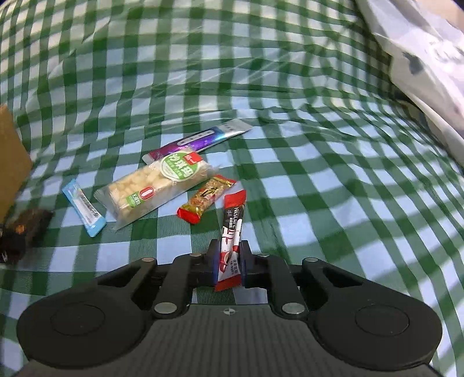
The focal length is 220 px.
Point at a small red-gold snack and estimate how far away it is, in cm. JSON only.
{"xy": [192, 211], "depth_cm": 20.4}
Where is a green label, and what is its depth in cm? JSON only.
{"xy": [174, 166], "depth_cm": 22.4}
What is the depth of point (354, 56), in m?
0.42
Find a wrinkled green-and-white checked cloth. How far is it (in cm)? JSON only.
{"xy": [340, 168], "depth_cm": 25.4}
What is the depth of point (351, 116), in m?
0.38
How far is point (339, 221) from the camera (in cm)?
19.7
